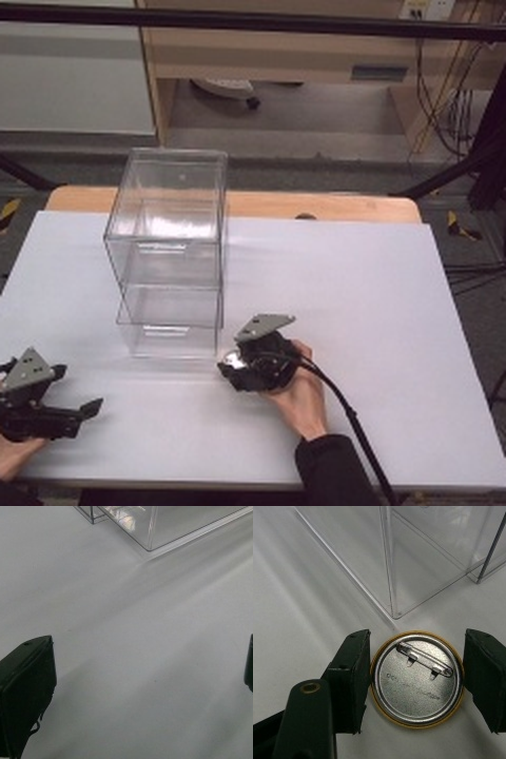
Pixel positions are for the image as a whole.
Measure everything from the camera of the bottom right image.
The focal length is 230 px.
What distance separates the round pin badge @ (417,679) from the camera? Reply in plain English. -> The z-distance from the camera to the round pin badge @ (417,679) is 94 mm.
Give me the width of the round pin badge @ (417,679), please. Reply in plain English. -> The round pin badge @ (417,679) has a width of 37 mm.
